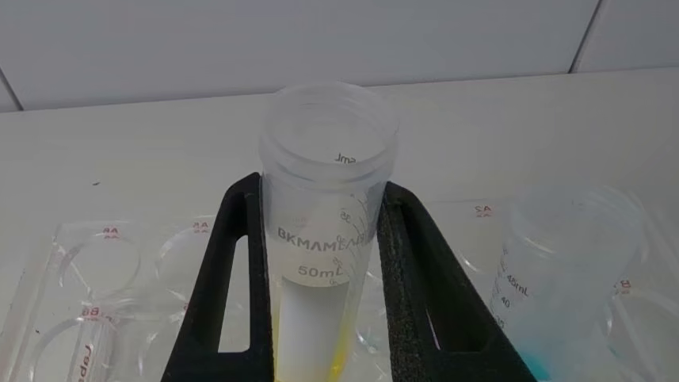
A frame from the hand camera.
Distance from camera: which is greater, the surface at (402, 232) or the surface at (367, 17)?
a. the surface at (367, 17)
b. the surface at (402, 232)
a
Has the surface at (206, 63) got more than 7 in of space between it and the camera?
a. No
b. Yes
b
What's nearer the camera in this picture, the surface at (452, 277) or the surface at (362, 3)?
a. the surface at (452, 277)
b. the surface at (362, 3)
a
Please give distance of the surface at (402, 232) from the surface at (452, 277).
0.7 in
Compute the depth of the surface at (599, 118) in camera coordinates.
a. 14.5 in
b. 23.1 in
a
how far away is the surface at (503, 205) from the camera in this shot
a. 12.3 in
b. 19.9 in
a
